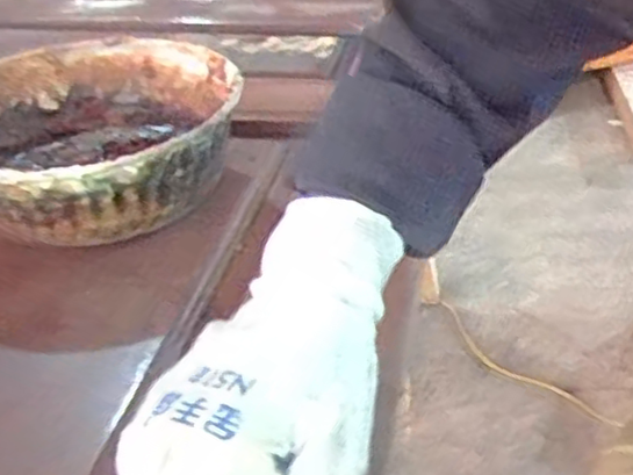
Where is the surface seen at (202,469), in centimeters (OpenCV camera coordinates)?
(-3.5, 7.4, 24.6)

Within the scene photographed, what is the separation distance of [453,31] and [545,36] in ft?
0.162

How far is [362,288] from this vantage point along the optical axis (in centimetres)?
29.1

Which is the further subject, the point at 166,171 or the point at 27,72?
the point at 27,72

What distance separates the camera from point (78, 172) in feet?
1.548

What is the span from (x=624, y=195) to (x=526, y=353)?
0.755 meters

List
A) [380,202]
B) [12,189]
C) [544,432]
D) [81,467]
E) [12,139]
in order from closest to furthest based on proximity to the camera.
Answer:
[380,202] → [81,467] → [12,189] → [12,139] → [544,432]

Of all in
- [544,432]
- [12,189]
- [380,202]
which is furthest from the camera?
[544,432]

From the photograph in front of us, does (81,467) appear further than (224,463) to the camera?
Yes

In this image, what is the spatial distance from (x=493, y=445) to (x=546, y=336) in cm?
32.6

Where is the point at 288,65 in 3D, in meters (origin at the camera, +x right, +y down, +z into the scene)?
(-0.025, -0.179, 0.820)

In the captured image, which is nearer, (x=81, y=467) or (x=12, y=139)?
(x=81, y=467)

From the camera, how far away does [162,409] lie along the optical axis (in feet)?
0.865

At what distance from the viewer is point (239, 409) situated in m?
0.250

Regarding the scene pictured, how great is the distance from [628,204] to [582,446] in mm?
913

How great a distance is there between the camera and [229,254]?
0.529 meters

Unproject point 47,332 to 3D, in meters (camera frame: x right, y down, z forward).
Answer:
(-0.153, 0.056, 0.468)

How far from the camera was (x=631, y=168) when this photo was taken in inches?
80.07

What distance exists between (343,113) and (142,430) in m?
0.153

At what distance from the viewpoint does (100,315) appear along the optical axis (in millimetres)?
475

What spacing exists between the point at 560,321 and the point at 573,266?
22.0cm

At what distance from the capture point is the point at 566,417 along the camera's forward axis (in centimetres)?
128.8

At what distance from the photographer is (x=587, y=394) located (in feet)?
4.441
